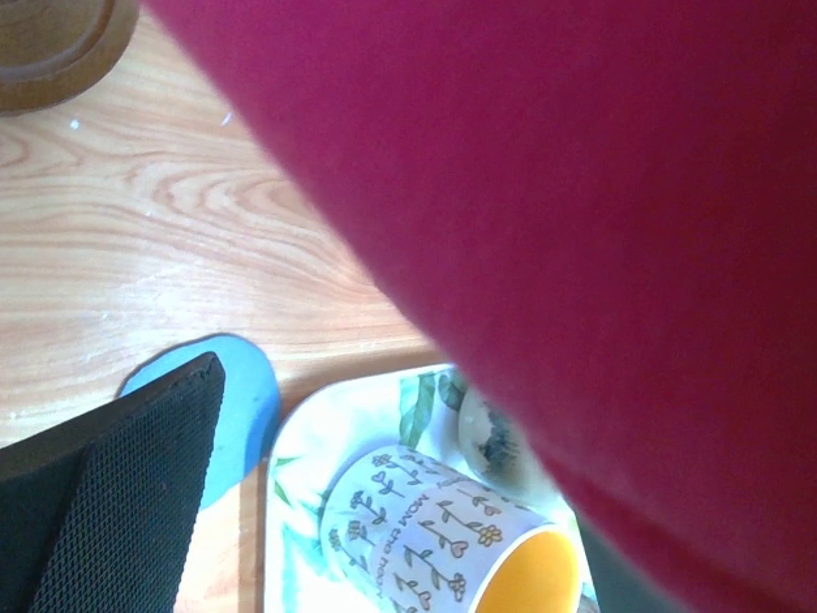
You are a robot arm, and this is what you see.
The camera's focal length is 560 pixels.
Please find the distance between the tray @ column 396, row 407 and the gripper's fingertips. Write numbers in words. Twenty-one centimetres
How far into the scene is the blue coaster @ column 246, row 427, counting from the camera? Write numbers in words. Twenty-nine centimetres
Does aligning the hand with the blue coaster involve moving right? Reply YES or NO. NO
